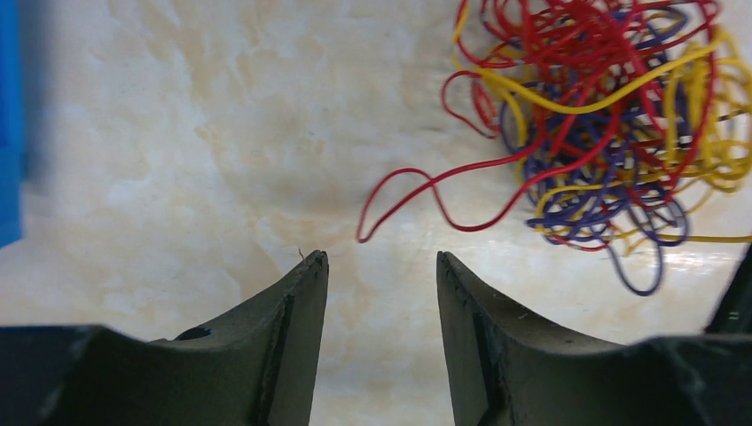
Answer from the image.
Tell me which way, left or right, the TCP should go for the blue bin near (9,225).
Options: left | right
left
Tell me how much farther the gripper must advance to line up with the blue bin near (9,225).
1.7 cm
